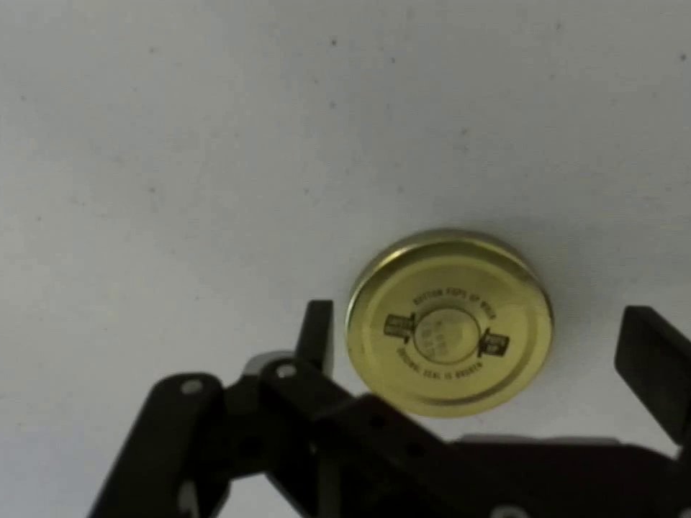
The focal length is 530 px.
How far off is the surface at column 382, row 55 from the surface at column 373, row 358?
93 millimetres

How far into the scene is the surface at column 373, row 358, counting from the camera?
174 millimetres

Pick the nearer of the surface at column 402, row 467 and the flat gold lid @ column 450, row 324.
The surface at column 402, row 467

